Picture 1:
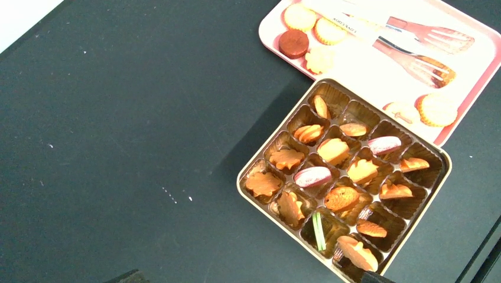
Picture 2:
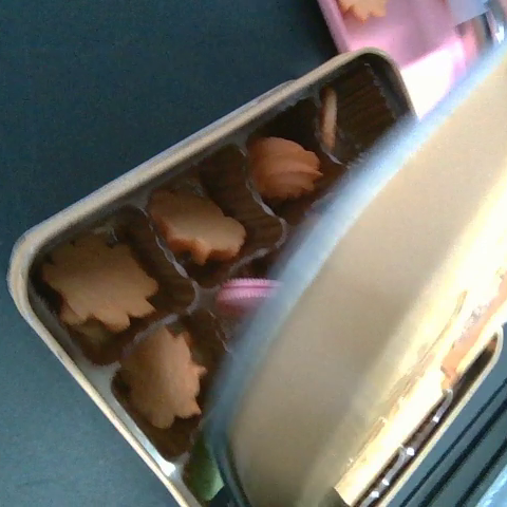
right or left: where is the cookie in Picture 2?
left

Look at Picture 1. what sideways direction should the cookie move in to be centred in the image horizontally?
left

